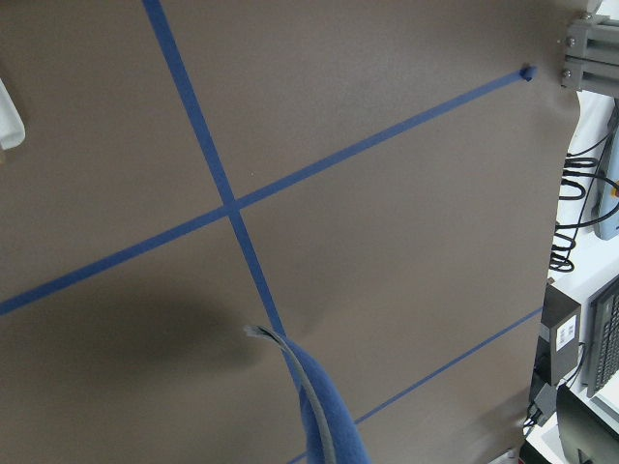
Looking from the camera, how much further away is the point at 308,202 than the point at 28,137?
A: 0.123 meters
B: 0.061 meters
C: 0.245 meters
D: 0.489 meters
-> A
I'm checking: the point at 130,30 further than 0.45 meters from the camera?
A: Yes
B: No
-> B
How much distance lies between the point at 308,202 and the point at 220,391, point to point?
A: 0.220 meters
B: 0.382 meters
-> A
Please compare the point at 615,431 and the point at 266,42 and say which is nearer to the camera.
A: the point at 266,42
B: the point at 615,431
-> A
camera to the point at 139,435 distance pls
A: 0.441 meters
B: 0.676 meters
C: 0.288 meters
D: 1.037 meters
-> A
